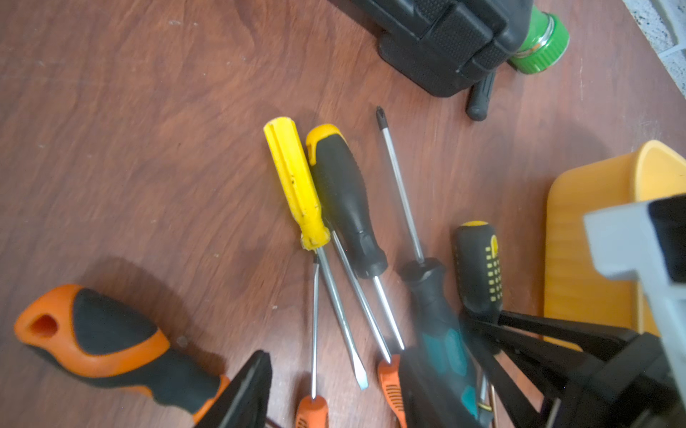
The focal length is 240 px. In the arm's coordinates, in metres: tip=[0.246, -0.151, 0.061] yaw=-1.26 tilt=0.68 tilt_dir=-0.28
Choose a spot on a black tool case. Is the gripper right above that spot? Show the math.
Black tool case: pixel (438, 40)
Going straight down, the gripper lands at: (302, 316)
Gap right in the picture ≈ 0.070 m
Gap up in the picture ≈ 0.153 m
Picture right, in the arm's axes = (cos(yaw), sin(yaw)) = (cos(-1.26), sin(-1.26)) = (0.306, -0.952)
Picture up, in the arm's axes = (-sin(yaw), cos(yaw)) = (0.952, 0.306)
Move = gap right × picture right + gap up × picture up = 0.070 × (0.306, -0.952) + 0.153 × (0.952, 0.306) = (0.167, -0.020) m
Target = tip + move = (0.246, -0.151) + (0.167, -0.020) = (0.413, -0.171) m
Length of the move = √(0.167² + (-0.020)²) = 0.168 m
Lined up (within 0.02 m)? 0.168 ≥ 0.02, so no
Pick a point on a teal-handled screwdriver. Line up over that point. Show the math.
Teal-handled screwdriver: pixel (445, 345)
Going straight down, the gripper lands at: (302, 316)
Gap right in the picture ≈ 0.085 m
Gap up in the picture ≈ -0.020 m
Picture right, in the arm's axes = (cos(yaw), sin(yaw)) = (cos(-1.26), sin(-1.26)) = (0.306, -0.952)
Picture up, in the arm's axes = (-sin(yaw), cos(yaw)) = (0.952, 0.306)
Move = gap right × picture right + gap up × picture up = 0.085 × (0.306, -0.952) + (-0.020) × (0.952, 0.306) = (0.007, -0.087) m
Target = tip + move = (0.246, -0.151) + (0.007, -0.087) = (0.253, -0.238) m
Length of the move = √(0.007² + (-0.087)²) = 0.087 m
Lined up before moving (within 0.02 m)? 0.087 ≥ 0.02, so no
